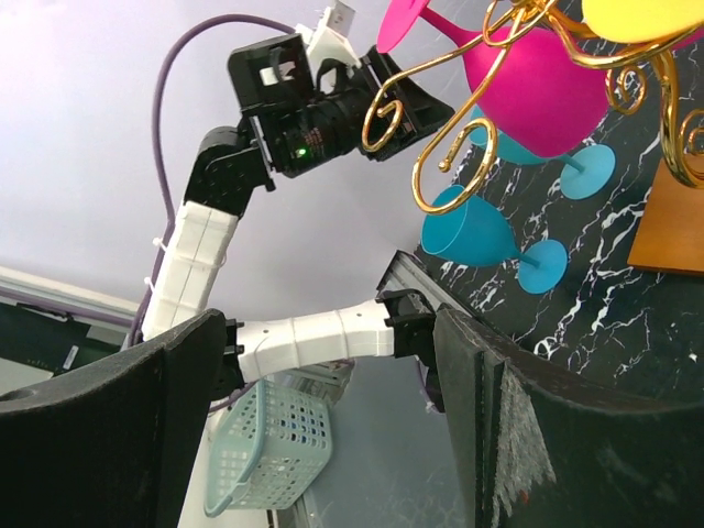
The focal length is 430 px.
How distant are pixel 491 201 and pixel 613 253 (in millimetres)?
244

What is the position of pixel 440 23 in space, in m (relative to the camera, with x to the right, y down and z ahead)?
(0.062, -0.172, 0.302)

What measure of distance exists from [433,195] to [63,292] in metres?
0.679

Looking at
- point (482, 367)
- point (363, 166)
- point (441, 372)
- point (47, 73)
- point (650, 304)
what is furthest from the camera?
point (363, 166)

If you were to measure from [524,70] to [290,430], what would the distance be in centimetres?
72.0

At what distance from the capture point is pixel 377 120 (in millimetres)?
427

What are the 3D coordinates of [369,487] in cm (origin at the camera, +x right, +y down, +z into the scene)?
(2.7, 36.8, 72.1)

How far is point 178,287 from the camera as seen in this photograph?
45.5 cm

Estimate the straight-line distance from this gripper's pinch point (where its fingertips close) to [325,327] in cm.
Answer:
38.0

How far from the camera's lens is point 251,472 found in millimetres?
781

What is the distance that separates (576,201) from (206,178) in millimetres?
443

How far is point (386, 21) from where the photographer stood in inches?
12.82

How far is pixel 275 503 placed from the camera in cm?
88.4

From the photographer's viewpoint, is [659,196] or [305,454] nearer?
[659,196]

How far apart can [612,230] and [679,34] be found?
42.7cm

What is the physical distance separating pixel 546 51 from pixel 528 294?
0.333 m

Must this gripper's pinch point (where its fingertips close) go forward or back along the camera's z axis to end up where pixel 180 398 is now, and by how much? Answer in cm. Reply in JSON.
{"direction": "back", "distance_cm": 4.2}

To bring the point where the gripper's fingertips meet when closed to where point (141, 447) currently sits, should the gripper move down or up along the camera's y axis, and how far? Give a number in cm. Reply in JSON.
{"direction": "down", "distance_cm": 1.9}

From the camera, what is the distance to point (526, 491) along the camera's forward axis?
0.077m

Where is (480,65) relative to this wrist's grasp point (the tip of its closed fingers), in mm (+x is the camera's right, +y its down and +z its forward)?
(95, -155, 143)

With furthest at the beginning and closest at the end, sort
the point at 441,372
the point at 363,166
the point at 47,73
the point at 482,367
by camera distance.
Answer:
the point at 363,166, the point at 47,73, the point at 441,372, the point at 482,367

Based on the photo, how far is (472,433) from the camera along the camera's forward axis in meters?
0.107

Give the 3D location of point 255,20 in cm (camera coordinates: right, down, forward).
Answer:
(-13.1, -33.5, 58.0)

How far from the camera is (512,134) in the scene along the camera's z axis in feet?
1.150

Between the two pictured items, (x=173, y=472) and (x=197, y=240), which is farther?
(x=197, y=240)

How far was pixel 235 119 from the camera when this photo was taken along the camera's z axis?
2.310 feet
